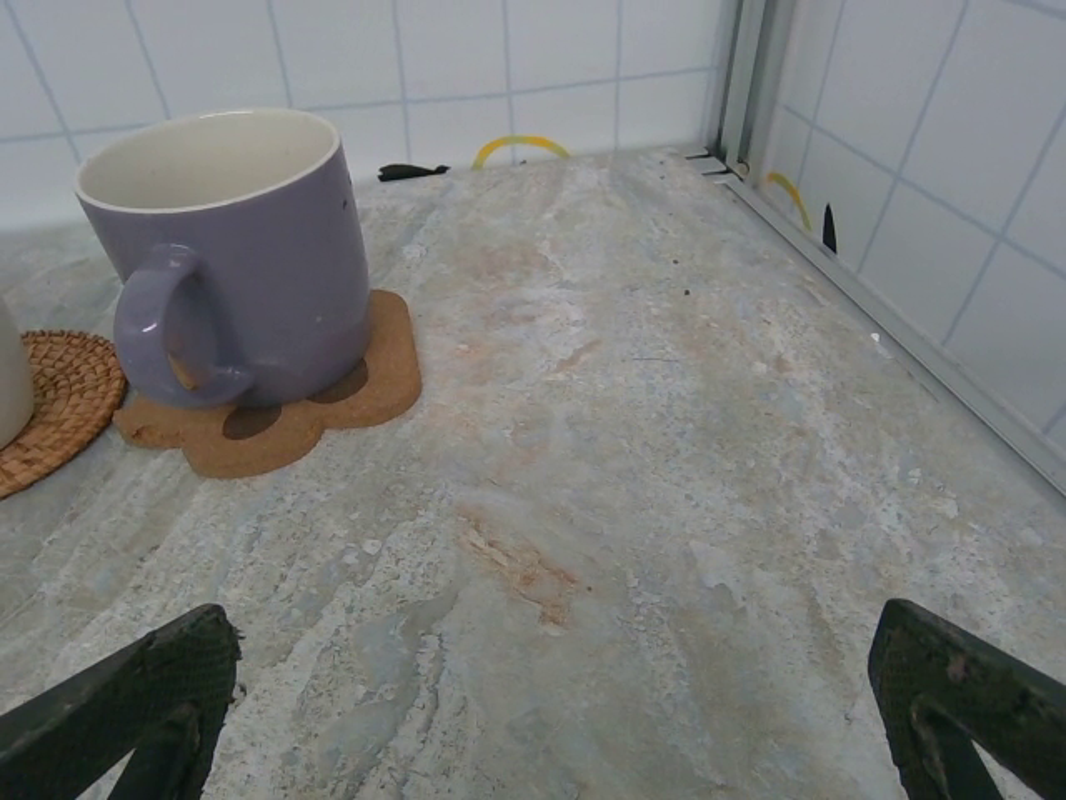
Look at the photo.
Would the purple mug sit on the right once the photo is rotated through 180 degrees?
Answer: yes
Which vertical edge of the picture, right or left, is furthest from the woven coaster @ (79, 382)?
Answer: right
